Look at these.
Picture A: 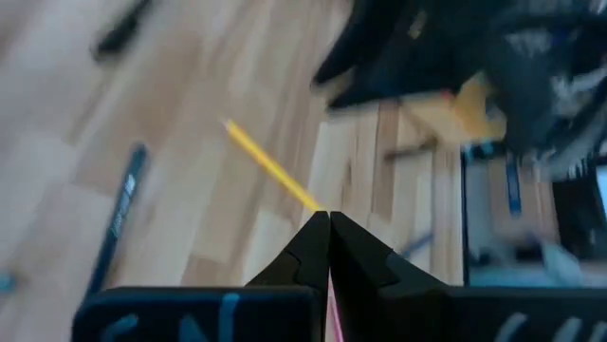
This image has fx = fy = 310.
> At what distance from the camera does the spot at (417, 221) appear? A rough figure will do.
about 40 centimeters
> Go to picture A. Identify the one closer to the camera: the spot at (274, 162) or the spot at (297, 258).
the spot at (297, 258)
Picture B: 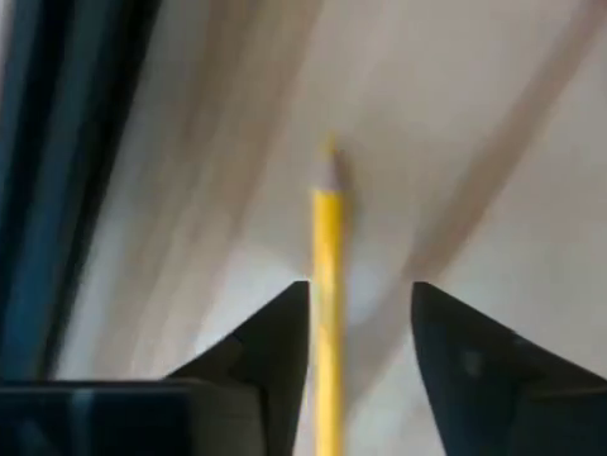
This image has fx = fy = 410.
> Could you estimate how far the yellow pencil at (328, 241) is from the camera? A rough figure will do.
about 11 centimeters
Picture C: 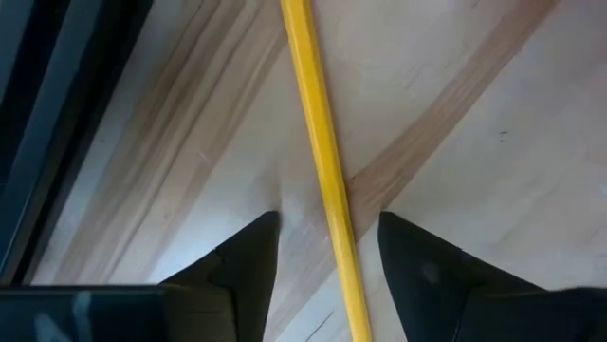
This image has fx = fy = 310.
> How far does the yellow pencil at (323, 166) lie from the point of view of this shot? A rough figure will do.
about 10 centimeters
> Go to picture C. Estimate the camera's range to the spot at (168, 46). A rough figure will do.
about 9 centimeters
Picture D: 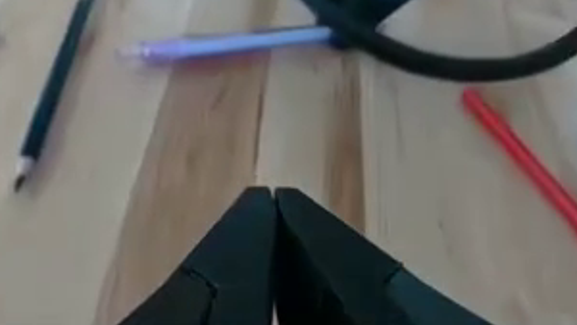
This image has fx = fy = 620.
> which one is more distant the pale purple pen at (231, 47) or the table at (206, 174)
the pale purple pen
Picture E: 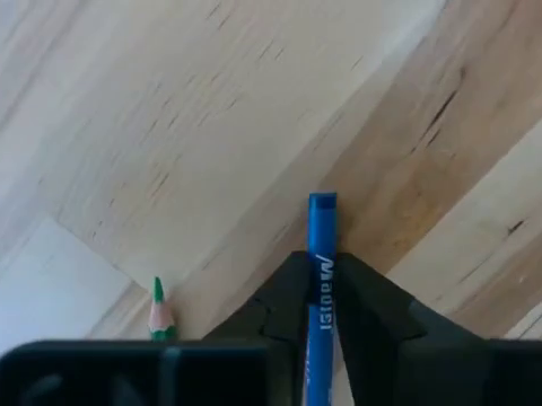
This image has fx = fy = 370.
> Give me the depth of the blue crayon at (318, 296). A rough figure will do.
about 10 centimeters
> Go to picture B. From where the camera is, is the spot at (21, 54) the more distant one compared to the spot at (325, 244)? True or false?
false
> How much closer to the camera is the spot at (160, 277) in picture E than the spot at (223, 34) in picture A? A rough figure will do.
17 centimeters
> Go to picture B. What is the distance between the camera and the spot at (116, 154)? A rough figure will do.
about 11 centimeters
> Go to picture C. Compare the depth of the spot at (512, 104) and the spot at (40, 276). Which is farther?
the spot at (40, 276)
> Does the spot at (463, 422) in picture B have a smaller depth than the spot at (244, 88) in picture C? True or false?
true
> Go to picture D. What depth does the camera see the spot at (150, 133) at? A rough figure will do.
about 25 centimeters
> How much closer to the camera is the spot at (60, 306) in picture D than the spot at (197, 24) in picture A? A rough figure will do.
7 centimeters
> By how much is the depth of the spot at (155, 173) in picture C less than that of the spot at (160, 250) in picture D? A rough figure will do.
11 centimeters
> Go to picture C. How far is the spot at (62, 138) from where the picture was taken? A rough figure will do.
about 8 centimeters
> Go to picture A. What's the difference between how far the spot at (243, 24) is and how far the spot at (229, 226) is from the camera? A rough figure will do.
about 5 centimeters
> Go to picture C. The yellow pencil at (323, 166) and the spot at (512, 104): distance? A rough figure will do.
about 6 centimeters
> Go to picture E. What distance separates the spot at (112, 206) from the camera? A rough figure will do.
about 10 centimeters
